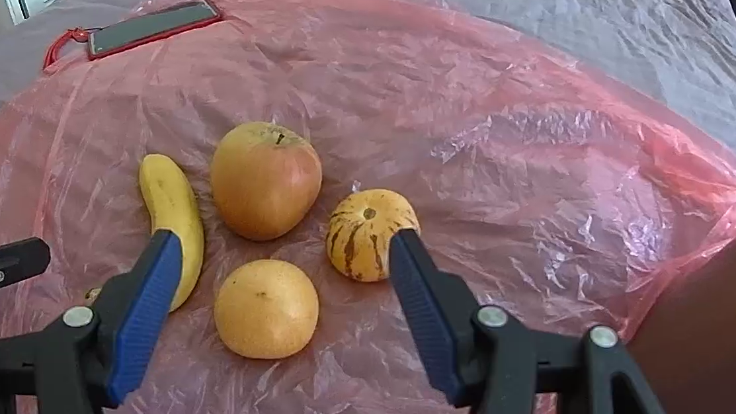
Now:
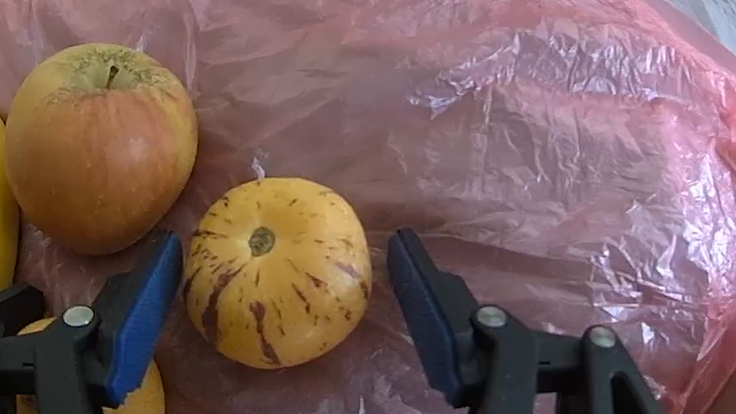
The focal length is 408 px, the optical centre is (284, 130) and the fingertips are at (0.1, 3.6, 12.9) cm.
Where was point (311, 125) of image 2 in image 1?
[380, 168]
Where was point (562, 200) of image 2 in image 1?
[516, 200]
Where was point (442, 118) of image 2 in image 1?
[448, 162]
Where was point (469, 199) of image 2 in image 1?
[465, 200]
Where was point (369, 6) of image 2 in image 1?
[406, 104]
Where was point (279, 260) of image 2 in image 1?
[380, 218]
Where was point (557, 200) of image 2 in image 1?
[513, 200]
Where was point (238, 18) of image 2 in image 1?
[332, 111]
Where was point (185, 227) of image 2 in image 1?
[310, 224]
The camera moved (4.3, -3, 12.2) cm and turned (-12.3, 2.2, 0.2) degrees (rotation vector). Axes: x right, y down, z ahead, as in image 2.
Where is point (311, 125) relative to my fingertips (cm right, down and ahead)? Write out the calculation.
Match in image 1: (380, 168)
Lens distortion: small
Corrected for the turn = (380, 168) rotated by (12.3, -2.2, -0.2) degrees = (364, 80)
Parallax in x = 364 − 311 = 53 px
Pixels from centre = 364 − 284 = 80 px
Depth = (focal length × move right − pixels from centre × move ahead) ÷ parallax = (408 × 4.3 − 80 × 12.2) ÷ 53 = (1754.4 − 976) ÷ 53 = 778.4 ÷ 53 = 14.7 cm
Right of the camera = (x − centre x) × depth ÷ focal length = (311 − 284) × 14.7 ÷ 408 = 1.0 cm
Down from the camera = (y − centre y) × depth ÷ focal length = (125 − 130) × 14.7 ÷ 408 = -0.2 cm
Offset = (right, down, depth) − fingertips = (1.0, -0.2, 14.7) − (0.1, 3.6, 12.9) = (0.9, -3.8, 1.8) cm
Between the fingers? no
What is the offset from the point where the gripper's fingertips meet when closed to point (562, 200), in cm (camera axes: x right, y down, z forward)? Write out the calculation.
Match in image 1: (516, 200)
Lens distortion: noticeable, but triangulation still works here
Corrected for the turn = (516, 200) rotated by (12.3, -2.2, -0.2) degrees = (493, 110)
Parallax in y = 110 − 200 = -90 px
Pixels from centre = 110 − 130 = -20 px
Depth = (focal length × move down − pixels from centre × move ahead) ÷ parallax = (408 × (-3) − (-20) × 12.2) ÷ (-90) = (-1224 − (-244)) ÷ (-90) = -980 ÷ (-90) = 10.9 cm
Right of the camera ≈ 9.1 cm
Down from the camera ≈ 2.3 cm
Offset = (right, down, depth) − fingertips = (9.1, 2.3, 10.9) − (0.1, 3.6, 12.9) = (9.0, -1.3, -2.0) cm
Between the fingers? no
